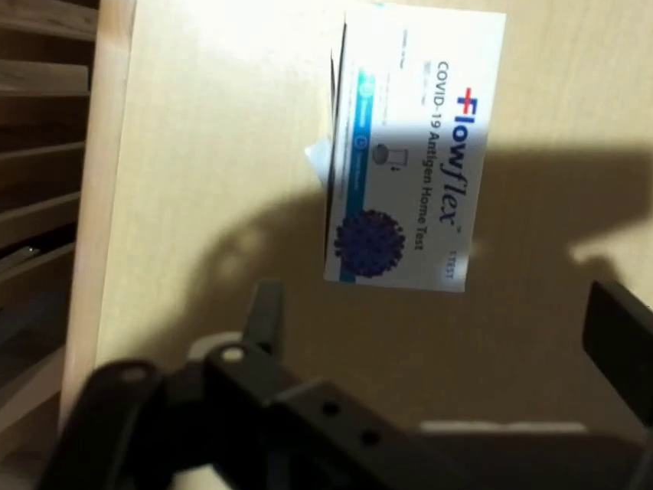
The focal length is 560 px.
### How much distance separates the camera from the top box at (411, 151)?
33 cm

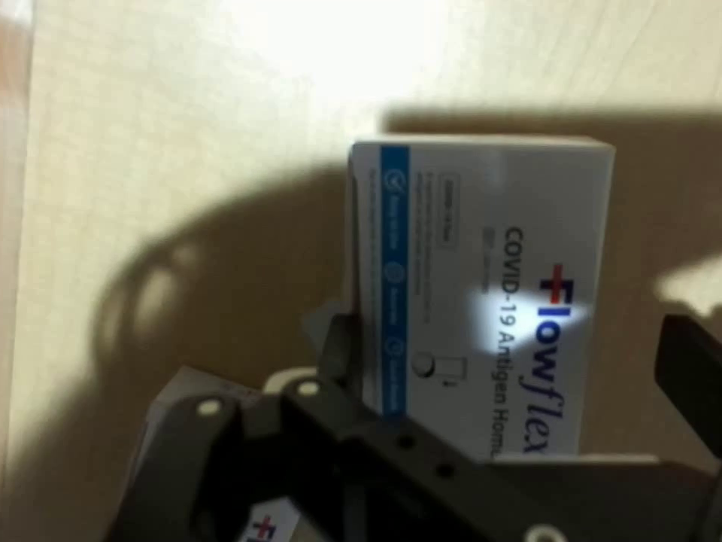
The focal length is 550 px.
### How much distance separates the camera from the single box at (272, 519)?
21 cm

